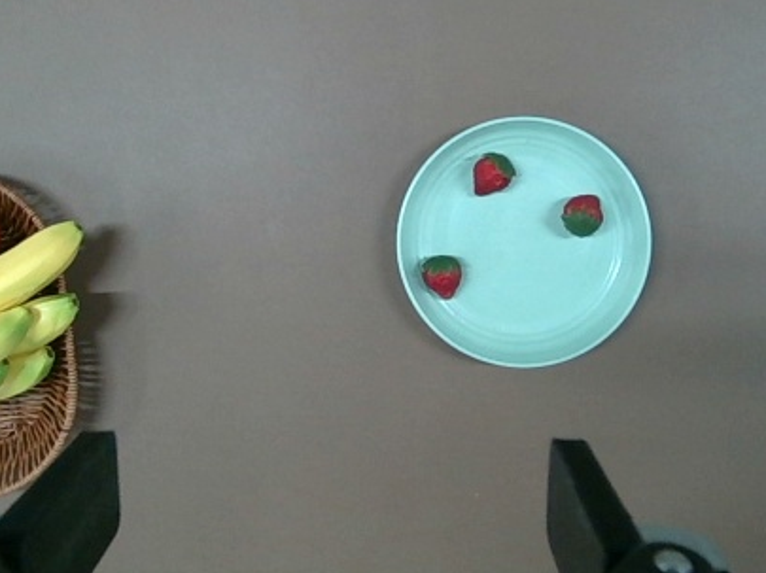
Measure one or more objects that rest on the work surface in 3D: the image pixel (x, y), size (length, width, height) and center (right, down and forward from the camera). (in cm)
1. turquoise plate: [532, 294]; [19.4, 19.3, 1.9]; [11.1, -3.6, 59.3] cm

